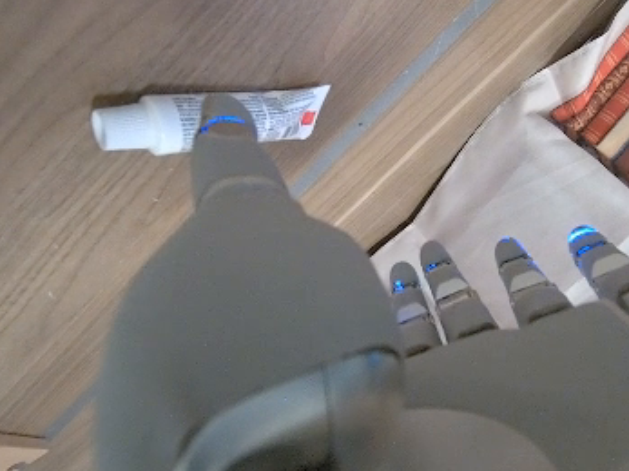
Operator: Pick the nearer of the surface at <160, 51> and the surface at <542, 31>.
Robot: surface at <160, 51>
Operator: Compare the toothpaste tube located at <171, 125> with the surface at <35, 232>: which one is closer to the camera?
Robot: toothpaste tube located at <171, 125>
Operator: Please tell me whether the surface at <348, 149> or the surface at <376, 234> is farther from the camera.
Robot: surface at <376, 234>
